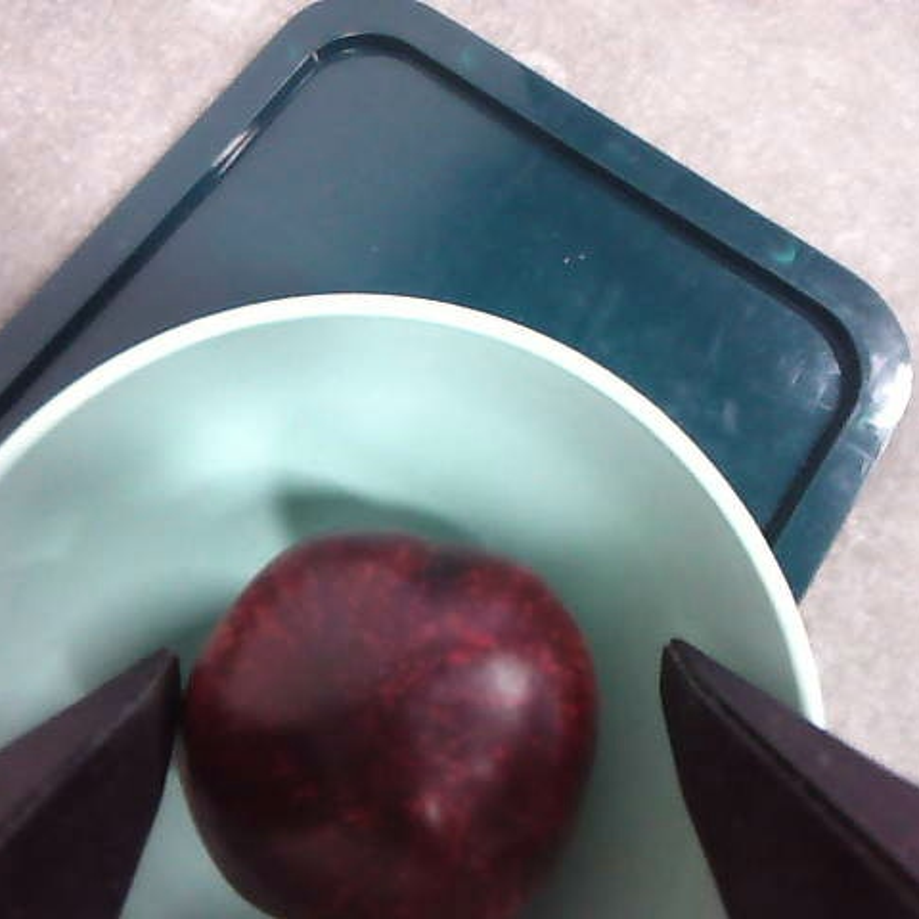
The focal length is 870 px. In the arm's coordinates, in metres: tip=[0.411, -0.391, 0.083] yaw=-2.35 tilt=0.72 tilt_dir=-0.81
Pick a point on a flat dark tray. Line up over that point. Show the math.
Flat dark tray: pixel (717, 326)
Going straight down, the gripper lands at: (431, 669)
Offset right in the picture ~ 0.066 m
Offset up in the picture ~ 0.080 m
Picture right, in the arm's axes = (cos(yaw), sin(yaw)) = (cos(-2.35), sin(-2.35)) = (-0.703, -0.711)
Picture up, in the arm's axes = (-sin(yaw), cos(yaw)) = (0.711, -0.703)
Move = offset right * picture right + offset up * picture up = 0.066 * (-0.703, -0.711) + 0.080 * (0.711, -0.703) = (0.010, -0.103) m
New position = tip + move = (0.411, -0.391) + (0.010, -0.103) = (0.421, -0.494) m
Distance to move = sqrt(0.010**2 + (-0.103)**2) = 0.103 m
Already lined up (within 0.02 m)? 0.103 >= 0.02, so no
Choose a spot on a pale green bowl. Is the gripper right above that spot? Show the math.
Pale green bowl: pixel (48, 519)
Going straight down, the gripper lands at: (431, 669)
Offset right in the picture ~ -0.056 m
Offset up in the picture ~ 0.022 m
Picture right, in the arm's axes = (cos(yaw), sin(yaw)) = (cos(-2.35), sin(-2.35)) = (-0.703, -0.711)
Picture up, in the arm's axes = (-sin(yaw), cos(yaw)) = (0.711, -0.703)
Move = offset right * picture right + offset up * picture up = -0.056 * (-0.703, -0.711) + 0.022 * (0.711, -0.703) = (0.055, 0.024) m
New position = tip + move = (0.411, -0.391) + (0.055, 0.024) = (0.466, -0.367) m
Distance to move = sqrt(0.055**2 + 0.024**2) = 0.060 m
Lined up (within 0.02 m)? 0.060 >= 0.02, so no
